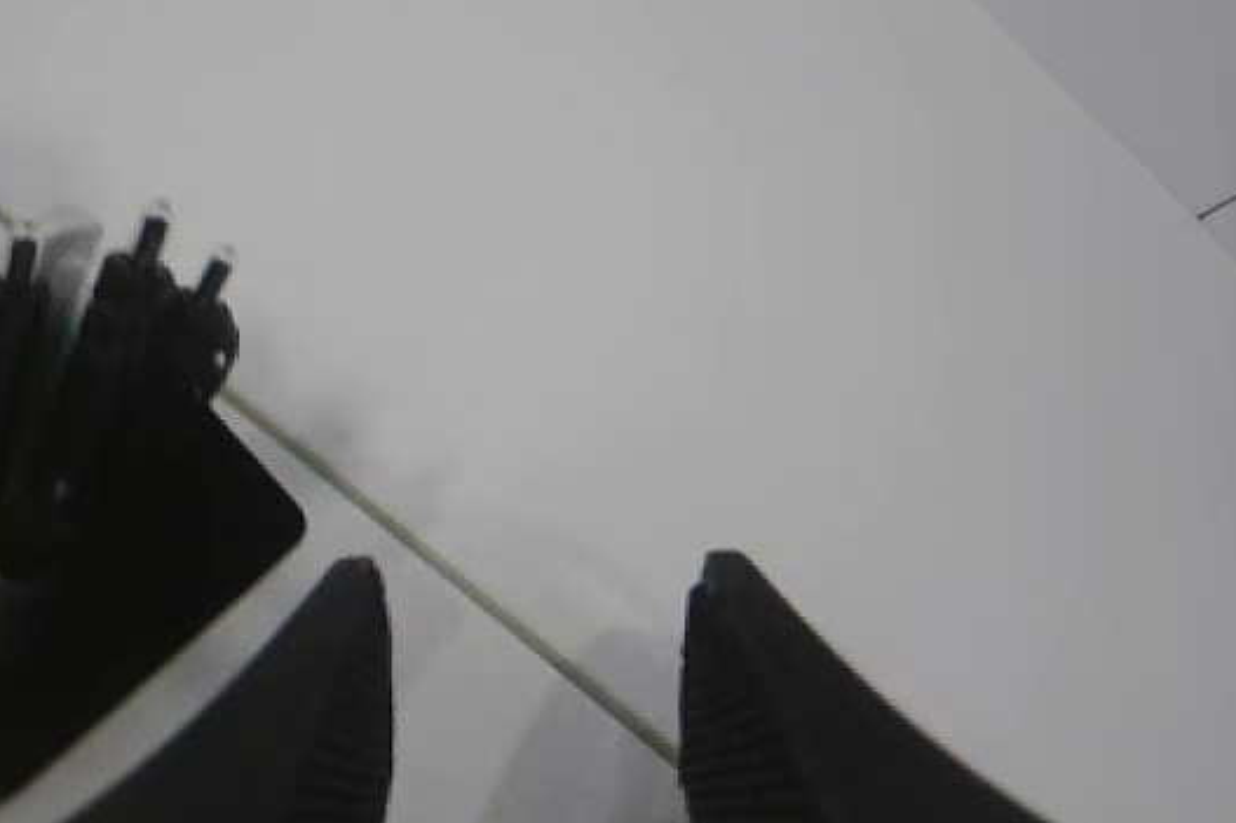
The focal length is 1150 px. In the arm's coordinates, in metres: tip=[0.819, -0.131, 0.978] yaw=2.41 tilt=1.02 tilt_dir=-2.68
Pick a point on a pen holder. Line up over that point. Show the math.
Pen holder: at (22, 606)
Going straight down, the gripper lands at: (74, 802)
Gap right in the image ≈ -0.031 m
Gap up in the image ≈ 0.024 m
Image right, in the arm's axes = (cos(yaw), sin(yaw)) = (cos(2.41), sin(2.41)) = (-0.744, 0.668)
Image up, in the arm's axes = (-sin(yaw), cos(yaw)) = (-0.668, -0.744)
Move = gap right × image right + gap up × image up = -0.031 × (-0.744, 0.668) + 0.024 × (-0.668, -0.744) = (0.007, -0.039) m
Target = tip + move = (0.819, -0.131) + (0.007, -0.039) = (0.826, -0.170) m
Distance to move = √(0.007² + (-0.039)²) = 0.040 m
Lined up before the move (within 0.02 m)? 0.040 ≥ 0.02, so no
